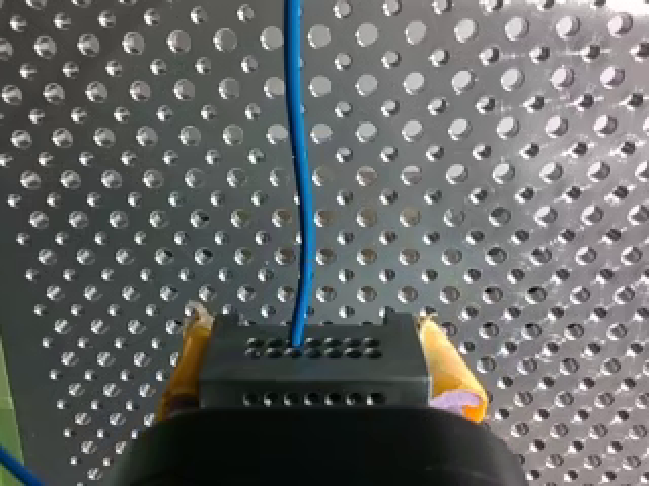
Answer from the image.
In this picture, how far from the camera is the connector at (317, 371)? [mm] Around 108 millimeters.
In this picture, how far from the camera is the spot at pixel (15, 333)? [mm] Around 324 millimeters.
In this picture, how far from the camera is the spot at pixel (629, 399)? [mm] Around 316 millimeters.
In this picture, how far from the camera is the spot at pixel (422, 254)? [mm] Around 293 millimeters.
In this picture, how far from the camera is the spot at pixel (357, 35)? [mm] Around 258 millimeters.
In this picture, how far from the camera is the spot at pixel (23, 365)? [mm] Around 331 millimeters.
